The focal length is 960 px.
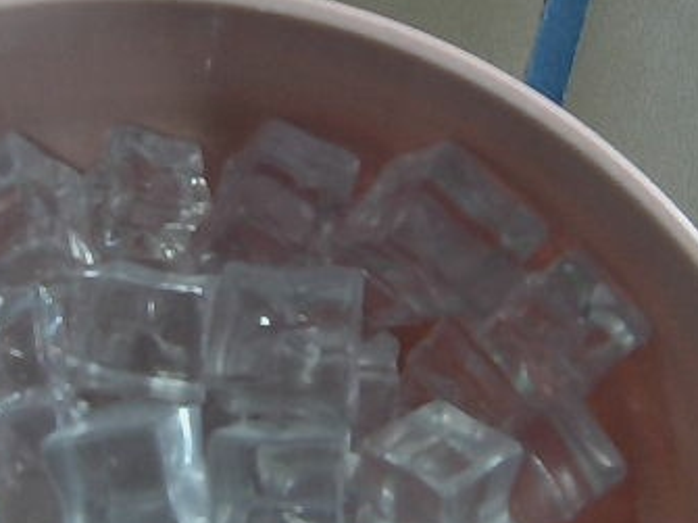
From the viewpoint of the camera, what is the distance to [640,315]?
15.2cm

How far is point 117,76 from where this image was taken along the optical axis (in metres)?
0.150

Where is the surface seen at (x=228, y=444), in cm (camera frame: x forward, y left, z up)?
(16.5, 2.0, -3.1)

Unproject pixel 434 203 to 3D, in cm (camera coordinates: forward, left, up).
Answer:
(15.7, -1.4, 1.0)

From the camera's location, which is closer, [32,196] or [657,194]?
[657,194]

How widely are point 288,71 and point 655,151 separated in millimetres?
119

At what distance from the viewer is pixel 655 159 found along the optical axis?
230 millimetres

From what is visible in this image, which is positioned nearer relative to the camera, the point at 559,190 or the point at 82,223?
the point at 559,190

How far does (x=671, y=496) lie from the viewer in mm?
171

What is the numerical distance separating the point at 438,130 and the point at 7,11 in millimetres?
65

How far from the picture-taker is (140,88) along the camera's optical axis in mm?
157

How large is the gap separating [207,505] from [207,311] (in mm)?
32

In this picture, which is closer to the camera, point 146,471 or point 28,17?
point 28,17

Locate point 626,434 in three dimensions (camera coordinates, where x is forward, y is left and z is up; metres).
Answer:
(0.176, -0.049, -0.030)

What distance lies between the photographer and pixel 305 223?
16.8 cm

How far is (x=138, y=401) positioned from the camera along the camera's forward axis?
166 millimetres

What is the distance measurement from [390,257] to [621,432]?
53mm

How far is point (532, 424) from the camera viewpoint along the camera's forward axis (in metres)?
0.170

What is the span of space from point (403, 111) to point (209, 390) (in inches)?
2.33

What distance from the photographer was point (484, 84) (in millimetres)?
126

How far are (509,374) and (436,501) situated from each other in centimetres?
2.5
